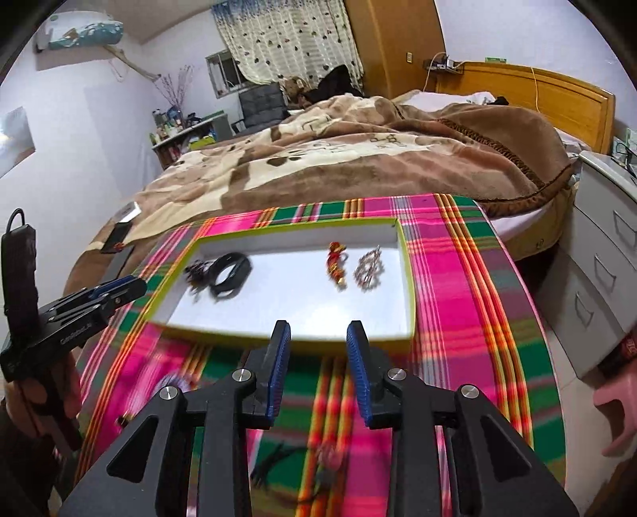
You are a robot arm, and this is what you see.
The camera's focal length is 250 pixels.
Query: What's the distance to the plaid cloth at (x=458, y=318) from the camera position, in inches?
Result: It's roughly 7.5 in from the lens.
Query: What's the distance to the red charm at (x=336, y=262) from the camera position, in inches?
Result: It's roughly 10.4 in from the lens.
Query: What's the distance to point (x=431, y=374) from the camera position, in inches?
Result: It's roughly 6.4 in from the lens.
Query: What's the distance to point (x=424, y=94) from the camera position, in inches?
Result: It's roughly 47.8 in from the lens.
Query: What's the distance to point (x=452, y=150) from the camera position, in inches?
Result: It's roughly 25.0 in from the lens.
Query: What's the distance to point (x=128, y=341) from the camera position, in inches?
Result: It's roughly 9.8 in from the lens.
